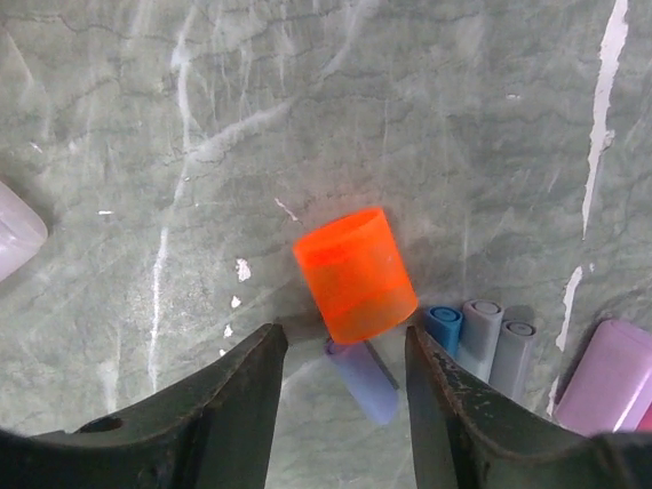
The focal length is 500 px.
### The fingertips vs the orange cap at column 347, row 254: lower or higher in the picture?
Lower

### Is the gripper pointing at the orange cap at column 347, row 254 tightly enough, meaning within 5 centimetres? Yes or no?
Yes

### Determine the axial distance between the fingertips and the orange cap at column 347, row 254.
0.6 centimetres

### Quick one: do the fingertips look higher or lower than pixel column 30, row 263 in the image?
Lower

